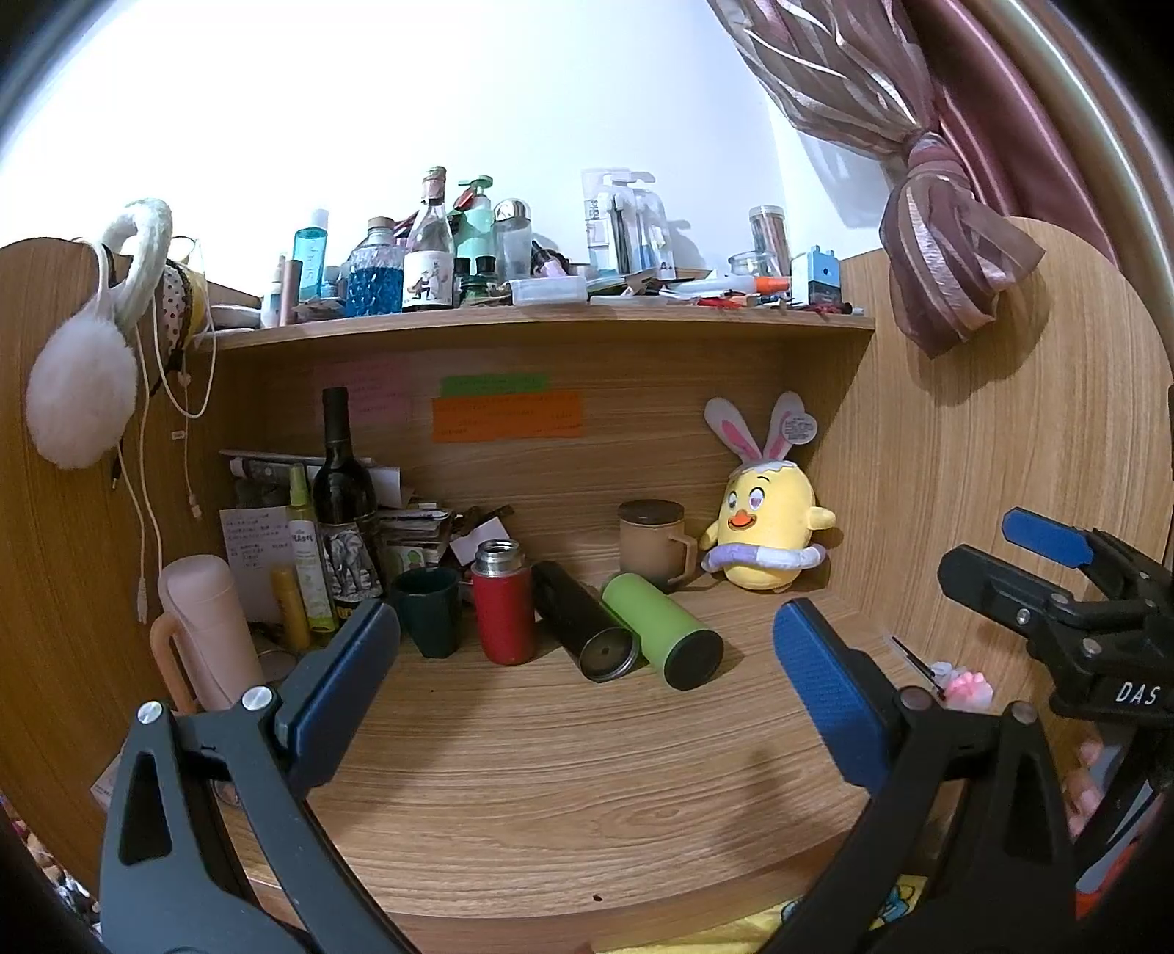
Using a camera-centered coordinate system with x right, y down, z forward, where is the yellow plush chick, in centimetres? -> 23.1, 8.3, 53.9
Please state where the wine bottle is relative to the camera as three numbers (x, y, z) in centimetres, using axes x right, y down, z forward. -> -24.7, 3.3, 41.3
Identify the brown lidded mug and give its position relative to the camera as x, y, z in centimetres, using the axes x right, y down, z forward. -> 8.6, 9.0, 58.0
Estimate the offset from the camera to the dark green cup in centimetres, expressed along x right, y down, z forward. -> -16.2, 14.4, 43.3
